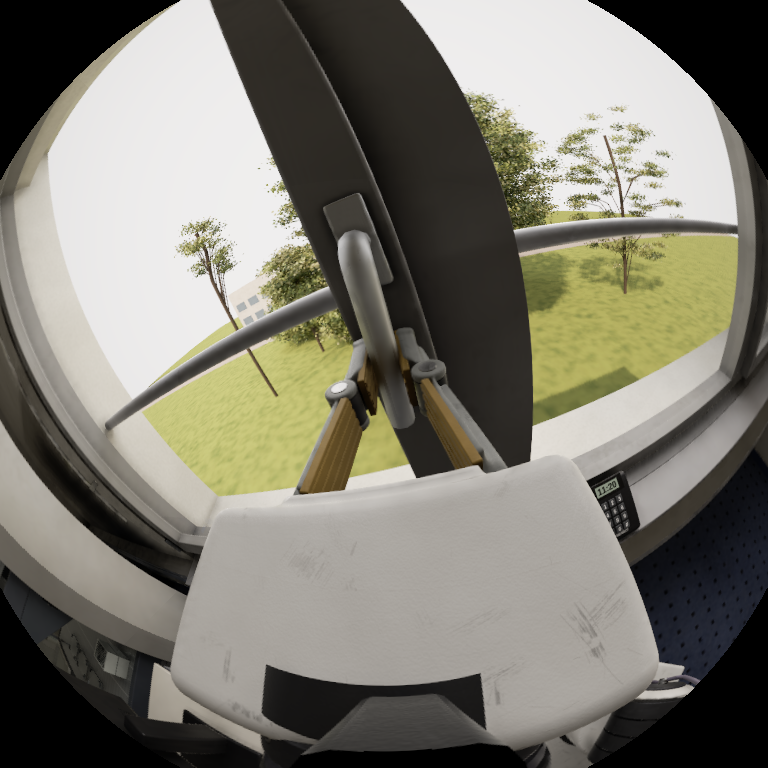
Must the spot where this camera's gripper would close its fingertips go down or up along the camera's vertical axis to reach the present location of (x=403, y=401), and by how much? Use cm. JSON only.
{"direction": "down", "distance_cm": 2.7}

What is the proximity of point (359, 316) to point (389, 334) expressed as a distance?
0.020m

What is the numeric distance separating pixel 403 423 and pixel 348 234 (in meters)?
0.123

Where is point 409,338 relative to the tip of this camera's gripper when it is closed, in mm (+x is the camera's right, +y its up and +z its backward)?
(14, 12, 11)

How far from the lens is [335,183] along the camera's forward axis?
0.143m

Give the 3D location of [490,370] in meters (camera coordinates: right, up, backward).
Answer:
(0.117, 0.015, -0.271)

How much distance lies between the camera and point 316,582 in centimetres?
3.8

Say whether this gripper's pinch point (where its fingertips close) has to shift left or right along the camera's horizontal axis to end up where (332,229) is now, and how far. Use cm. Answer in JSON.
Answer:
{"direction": "left", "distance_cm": 3.7}

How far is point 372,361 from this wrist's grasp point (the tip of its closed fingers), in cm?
2.0

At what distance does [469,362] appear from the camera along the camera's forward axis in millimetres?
265

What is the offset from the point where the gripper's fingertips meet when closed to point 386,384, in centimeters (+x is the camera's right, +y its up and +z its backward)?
(-0.1, -1.6, 1.3)

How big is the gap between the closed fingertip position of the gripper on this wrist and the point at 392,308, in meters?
0.048

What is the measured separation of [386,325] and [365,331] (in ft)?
0.039

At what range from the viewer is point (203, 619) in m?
0.030

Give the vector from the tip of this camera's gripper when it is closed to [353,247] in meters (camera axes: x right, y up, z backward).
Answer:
(-0.018, 0.053, 0.052)

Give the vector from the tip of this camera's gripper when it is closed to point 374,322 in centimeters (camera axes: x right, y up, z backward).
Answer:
(-0.7, 1.7, 3.4)

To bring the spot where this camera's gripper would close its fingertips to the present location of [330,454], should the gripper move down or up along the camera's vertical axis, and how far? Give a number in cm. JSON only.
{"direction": "down", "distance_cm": 4.4}

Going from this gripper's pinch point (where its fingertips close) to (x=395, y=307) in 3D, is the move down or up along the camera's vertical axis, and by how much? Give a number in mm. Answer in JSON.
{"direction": "up", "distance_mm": 42}

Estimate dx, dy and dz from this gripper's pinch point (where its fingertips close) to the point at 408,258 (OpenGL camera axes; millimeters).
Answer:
(19, 93, -38)

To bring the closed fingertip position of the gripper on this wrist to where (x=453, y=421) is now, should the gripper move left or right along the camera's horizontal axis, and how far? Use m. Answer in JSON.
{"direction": "right", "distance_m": 0.023}
